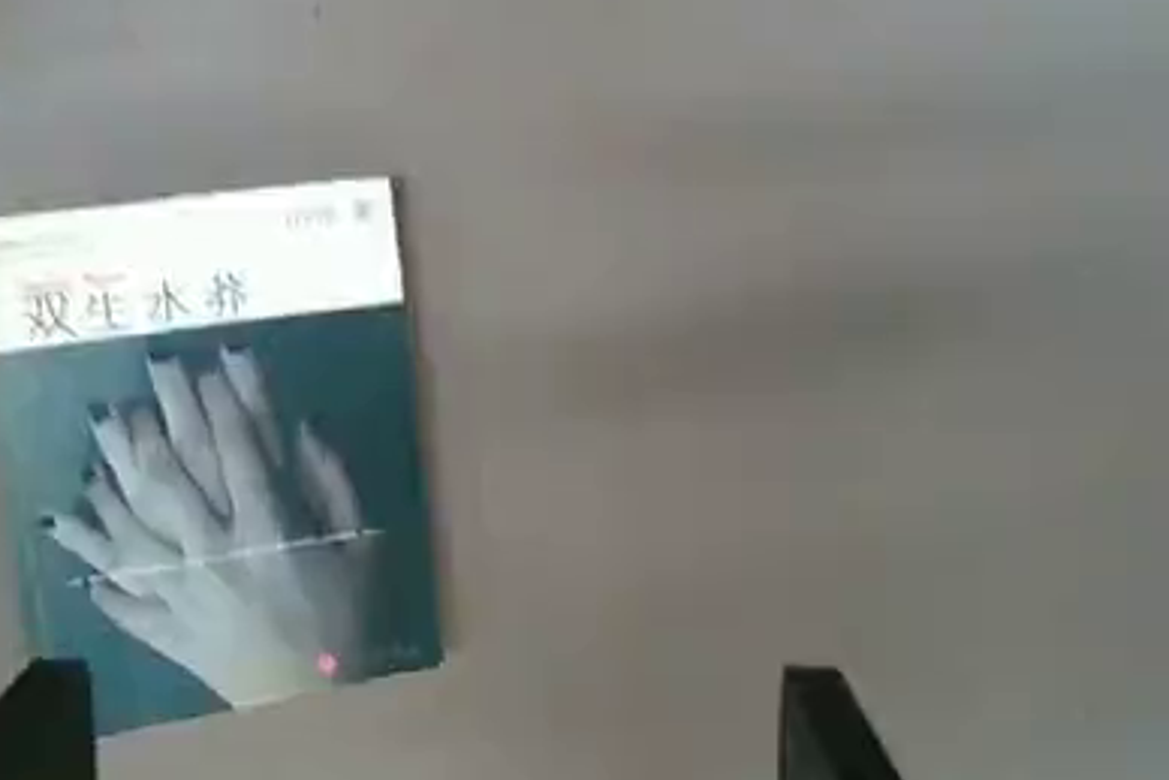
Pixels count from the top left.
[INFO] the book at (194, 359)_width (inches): 6
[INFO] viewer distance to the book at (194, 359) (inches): 18
